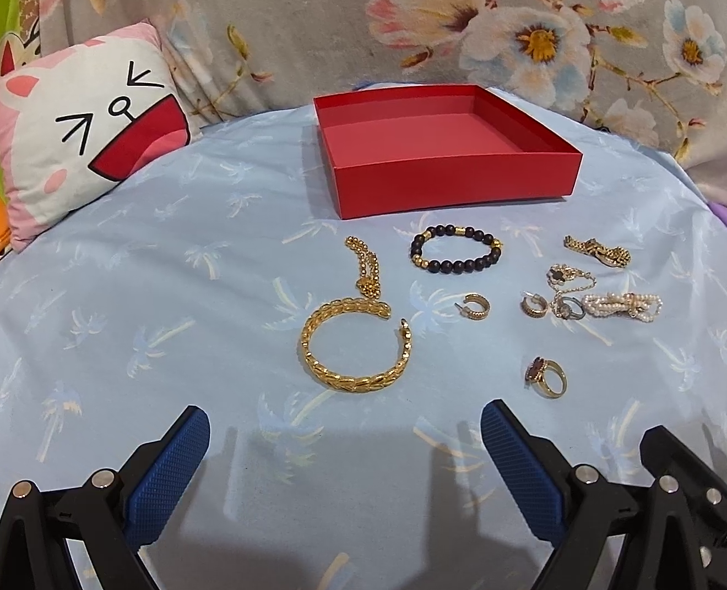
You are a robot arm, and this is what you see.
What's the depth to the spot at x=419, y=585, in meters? 0.089
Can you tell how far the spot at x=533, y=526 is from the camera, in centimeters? 6.6
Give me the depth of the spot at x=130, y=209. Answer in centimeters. 33.2
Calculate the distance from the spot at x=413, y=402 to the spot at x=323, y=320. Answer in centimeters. 7.1
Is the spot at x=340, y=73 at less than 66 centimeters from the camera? yes
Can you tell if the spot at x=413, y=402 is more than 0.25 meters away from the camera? no
